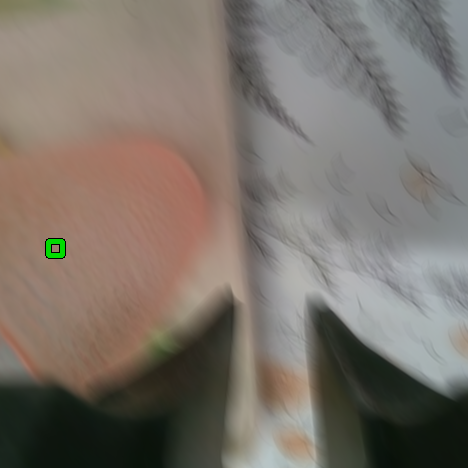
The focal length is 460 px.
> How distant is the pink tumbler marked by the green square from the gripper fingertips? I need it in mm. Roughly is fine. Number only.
73
